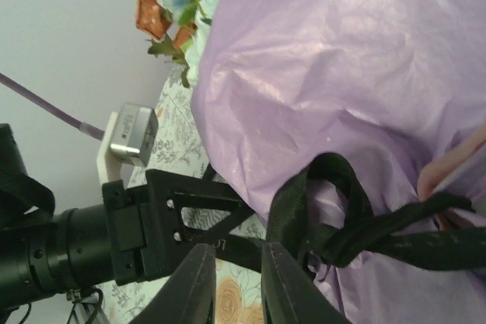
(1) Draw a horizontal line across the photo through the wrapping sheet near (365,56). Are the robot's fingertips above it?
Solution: No
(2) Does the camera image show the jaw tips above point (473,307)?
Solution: Yes
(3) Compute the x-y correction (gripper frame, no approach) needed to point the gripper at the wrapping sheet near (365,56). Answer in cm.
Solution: Right: 6.2 cm / up: 4.2 cm
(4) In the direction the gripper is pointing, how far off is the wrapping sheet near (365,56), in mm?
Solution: 101 mm
